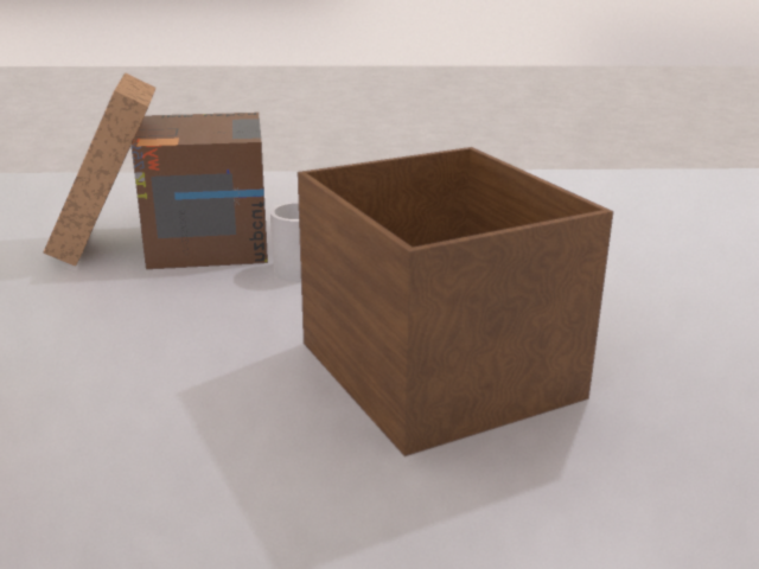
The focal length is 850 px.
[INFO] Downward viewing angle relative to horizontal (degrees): 25
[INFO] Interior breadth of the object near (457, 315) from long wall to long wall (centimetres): 9.4
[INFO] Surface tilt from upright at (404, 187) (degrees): 0
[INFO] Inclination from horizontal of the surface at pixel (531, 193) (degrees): 90
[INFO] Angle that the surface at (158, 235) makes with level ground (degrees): 90
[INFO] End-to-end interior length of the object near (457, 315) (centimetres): 10.5
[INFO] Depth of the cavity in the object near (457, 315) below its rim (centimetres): 9.1
